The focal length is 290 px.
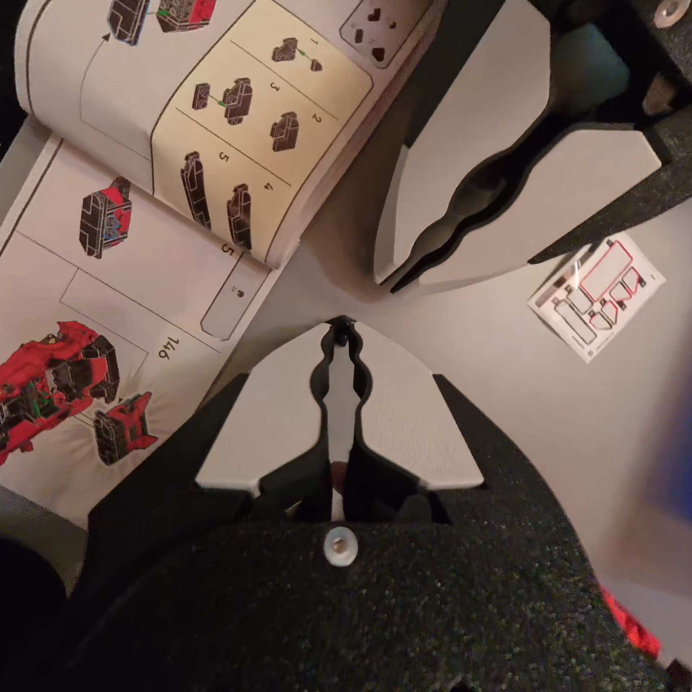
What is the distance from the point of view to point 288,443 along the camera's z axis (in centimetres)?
7.2

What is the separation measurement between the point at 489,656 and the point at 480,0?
0.449 ft

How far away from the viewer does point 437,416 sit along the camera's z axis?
0.264 feet

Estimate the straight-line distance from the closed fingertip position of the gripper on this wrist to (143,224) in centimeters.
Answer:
11.4

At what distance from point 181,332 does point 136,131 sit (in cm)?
8.8

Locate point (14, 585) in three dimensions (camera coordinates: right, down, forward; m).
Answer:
(-0.170, 0.123, 0.149)

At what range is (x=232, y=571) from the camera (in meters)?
0.05

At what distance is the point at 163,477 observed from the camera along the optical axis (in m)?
0.06

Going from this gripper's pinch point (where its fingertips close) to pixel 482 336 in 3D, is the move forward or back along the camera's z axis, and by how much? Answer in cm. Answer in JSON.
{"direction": "forward", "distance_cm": 2.1}

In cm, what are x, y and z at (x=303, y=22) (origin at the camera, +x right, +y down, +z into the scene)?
(-1.9, -14.5, 13.0)

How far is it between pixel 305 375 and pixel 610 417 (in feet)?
0.63

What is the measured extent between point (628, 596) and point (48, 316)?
375 millimetres

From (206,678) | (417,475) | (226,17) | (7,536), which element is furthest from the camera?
(7,536)

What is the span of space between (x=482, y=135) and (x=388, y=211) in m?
0.04

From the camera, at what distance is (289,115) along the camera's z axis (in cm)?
12.5

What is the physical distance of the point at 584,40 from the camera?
93 millimetres

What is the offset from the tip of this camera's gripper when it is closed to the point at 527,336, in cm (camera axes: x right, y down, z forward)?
(10.6, 0.3, 2.3)

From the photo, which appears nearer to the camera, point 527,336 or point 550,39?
point 550,39

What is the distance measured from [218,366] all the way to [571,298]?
0.662ft

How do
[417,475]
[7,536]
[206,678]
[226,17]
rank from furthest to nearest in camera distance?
[7,536], [226,17], [417,475], [206,678]

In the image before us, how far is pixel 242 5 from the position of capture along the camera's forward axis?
0.12 m

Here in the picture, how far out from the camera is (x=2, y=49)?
5.17 inches

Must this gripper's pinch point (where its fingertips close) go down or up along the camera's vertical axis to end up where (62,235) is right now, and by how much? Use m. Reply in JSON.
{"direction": "up", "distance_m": 0.047}

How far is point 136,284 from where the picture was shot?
0.15 m

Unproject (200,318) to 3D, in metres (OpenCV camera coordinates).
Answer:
(-0.077, -0.015, 0.154)

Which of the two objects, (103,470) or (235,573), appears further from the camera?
(103,470)

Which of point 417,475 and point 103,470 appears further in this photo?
point 103,470
